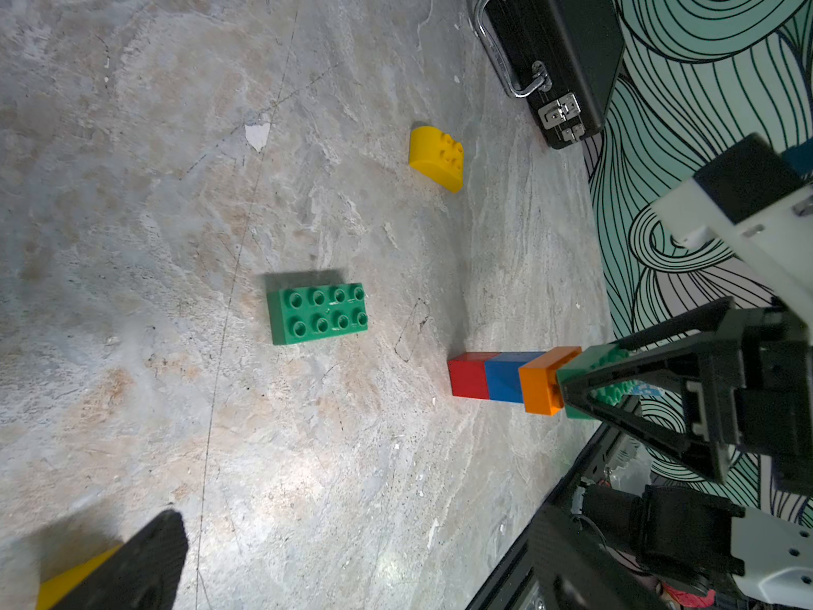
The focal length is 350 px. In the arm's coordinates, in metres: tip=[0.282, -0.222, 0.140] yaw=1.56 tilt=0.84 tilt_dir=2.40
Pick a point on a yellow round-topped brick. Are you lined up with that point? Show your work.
Yellow round-topped brick: pixel (437, 158)
Spot straight below the gripper: (219, 439)
Gap right in the picture: about 0.171 m
Gap up in the picture: about 0.207 m
Picture right, in the arm's axes = (cos(yaw), sin(yaw)) = (cos(1.56), sin(1.56)) = (0.011, 1.000)
Picture up, in the arm's axes = (-sin(yaw), cos(yaw)) = (-1.000, 0.011)
Move = gap right * picture right + gap up * picture up = 0.171 * (0.011, 1.000) + 0.207 * (-1.000, 0.011) = (-0.205, 0.173) m
Goal = tip + move = (0.282, -0.222) + (-0.205, 0.173) = (0.077, -0.049) m
Length of the move = sqrt((-0.205)^2 + 0.173^2) = 0.268 m
Lined up (within 0.02 m)? 0.268 >= 0.02, so no
